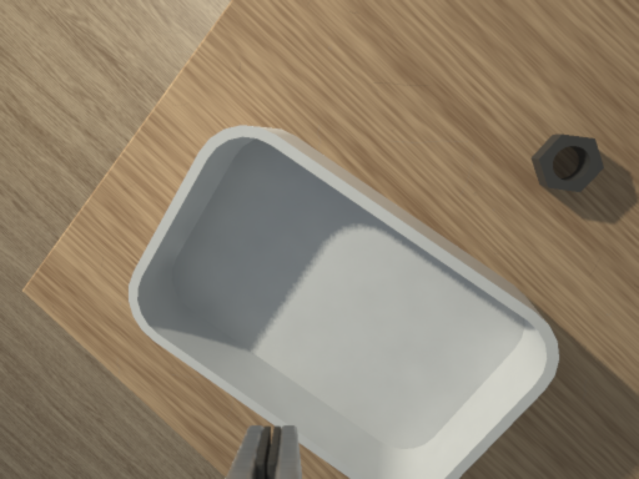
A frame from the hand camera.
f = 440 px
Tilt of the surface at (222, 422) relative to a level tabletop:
0 deg
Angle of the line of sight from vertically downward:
16 deg
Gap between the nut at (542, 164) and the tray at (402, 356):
6.2 cm
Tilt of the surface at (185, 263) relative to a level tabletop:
0 deg
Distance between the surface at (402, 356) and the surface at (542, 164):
16.1 cm
